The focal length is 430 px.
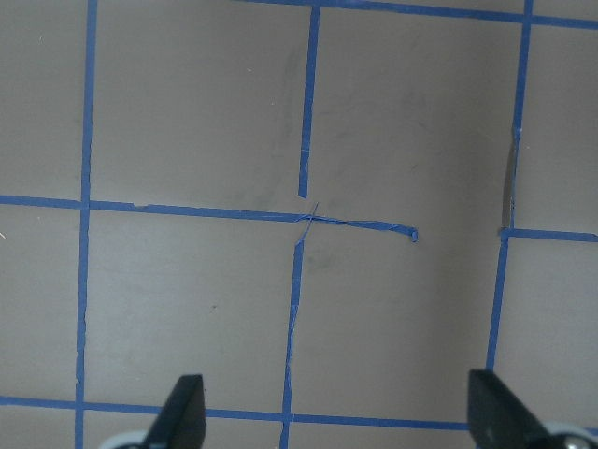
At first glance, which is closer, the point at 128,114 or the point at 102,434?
the point at 128,114

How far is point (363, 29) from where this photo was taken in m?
0.478

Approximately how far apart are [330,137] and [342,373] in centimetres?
27.9

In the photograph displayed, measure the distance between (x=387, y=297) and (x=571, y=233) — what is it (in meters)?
0.229

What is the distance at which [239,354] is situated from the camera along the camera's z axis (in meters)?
0.512

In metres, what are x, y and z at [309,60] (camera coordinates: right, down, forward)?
(0.006, -0.179, 0.480)

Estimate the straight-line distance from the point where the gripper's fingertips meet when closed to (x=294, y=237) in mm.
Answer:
343

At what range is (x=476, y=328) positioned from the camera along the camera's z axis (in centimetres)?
51.5

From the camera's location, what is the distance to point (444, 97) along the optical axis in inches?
19.20

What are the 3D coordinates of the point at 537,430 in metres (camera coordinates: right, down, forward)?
(0.060, 0.054, 0.110)

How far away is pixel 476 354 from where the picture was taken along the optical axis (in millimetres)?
518

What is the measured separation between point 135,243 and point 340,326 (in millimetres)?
258

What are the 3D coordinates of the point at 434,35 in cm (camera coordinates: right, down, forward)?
(14.4, -20.8, 48.0)

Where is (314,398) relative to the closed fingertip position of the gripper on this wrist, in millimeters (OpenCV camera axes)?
(1, 152, 359)

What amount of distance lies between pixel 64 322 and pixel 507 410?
0.516m

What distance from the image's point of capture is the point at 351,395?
1.703ft

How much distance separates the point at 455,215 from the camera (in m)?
0.501

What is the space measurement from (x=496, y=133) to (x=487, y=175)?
0.049 metres

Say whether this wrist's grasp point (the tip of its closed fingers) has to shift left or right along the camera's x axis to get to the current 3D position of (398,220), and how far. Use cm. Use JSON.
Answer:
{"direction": "right", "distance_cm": 9.8}

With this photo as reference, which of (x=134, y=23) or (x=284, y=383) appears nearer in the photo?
(x=134, y=23)

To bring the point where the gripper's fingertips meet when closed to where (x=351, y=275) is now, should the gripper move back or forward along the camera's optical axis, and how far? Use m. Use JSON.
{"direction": "forward", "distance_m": 0.346}

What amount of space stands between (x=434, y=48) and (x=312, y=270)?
0.286 m

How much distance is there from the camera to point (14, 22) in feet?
1.532

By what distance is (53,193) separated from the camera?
487 mm
